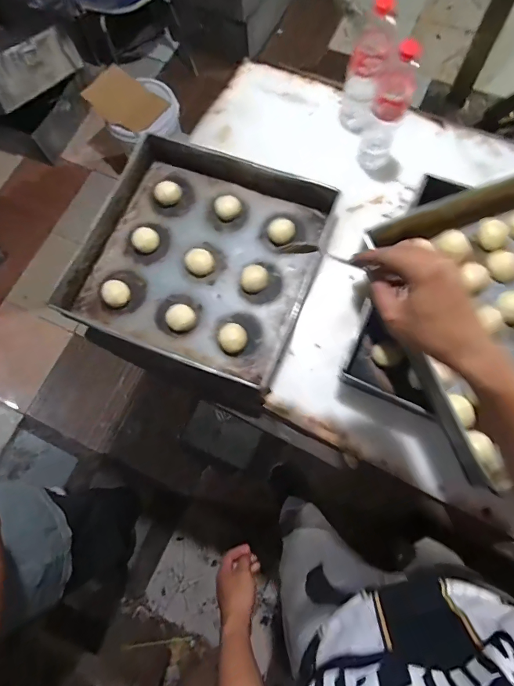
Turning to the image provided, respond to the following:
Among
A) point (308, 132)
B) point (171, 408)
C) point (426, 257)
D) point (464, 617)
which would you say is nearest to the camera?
point (426, 257)

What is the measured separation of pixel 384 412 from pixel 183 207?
559mm

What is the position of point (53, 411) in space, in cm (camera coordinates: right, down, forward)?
(-89.3, 29.9, 167.1)

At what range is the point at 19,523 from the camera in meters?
0.675

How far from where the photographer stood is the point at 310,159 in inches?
33.03

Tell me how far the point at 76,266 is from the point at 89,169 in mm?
1690

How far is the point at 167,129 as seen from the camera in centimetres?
164.3

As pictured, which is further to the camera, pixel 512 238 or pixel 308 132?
pixel 308 132

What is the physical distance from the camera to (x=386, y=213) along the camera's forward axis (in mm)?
763

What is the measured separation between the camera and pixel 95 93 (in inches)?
62.61

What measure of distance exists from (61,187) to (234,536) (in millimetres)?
1929

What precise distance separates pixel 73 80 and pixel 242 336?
201.3cm

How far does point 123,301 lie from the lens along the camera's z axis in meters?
0.710

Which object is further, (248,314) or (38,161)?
(38,161)

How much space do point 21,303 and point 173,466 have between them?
3.297ft

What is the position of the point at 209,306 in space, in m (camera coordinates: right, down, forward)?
(-0.089, -0.070, 0.718)

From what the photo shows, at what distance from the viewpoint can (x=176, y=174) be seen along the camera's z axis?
82.9 centimetres

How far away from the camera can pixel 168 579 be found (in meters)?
1.472

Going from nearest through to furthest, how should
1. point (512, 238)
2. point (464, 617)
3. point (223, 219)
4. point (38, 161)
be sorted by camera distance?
point (464, 617), point (512, 238), point (223, 219), point (38, 161)

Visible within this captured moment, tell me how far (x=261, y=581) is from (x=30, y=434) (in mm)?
1124

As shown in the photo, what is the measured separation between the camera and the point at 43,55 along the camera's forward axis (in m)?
1.761

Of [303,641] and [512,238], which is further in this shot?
[512,238]

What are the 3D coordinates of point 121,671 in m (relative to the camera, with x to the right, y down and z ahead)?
(-0.496, 1.202, 1.394)
